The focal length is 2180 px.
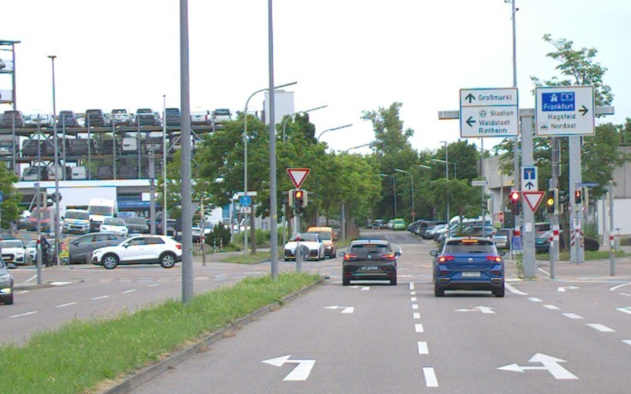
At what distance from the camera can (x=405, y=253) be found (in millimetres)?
68047

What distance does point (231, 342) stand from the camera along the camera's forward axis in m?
30.4

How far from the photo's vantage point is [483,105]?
253 feet

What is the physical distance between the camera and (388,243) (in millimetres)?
68208

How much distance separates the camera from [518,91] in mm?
76930

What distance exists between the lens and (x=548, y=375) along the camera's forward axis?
23973 mm
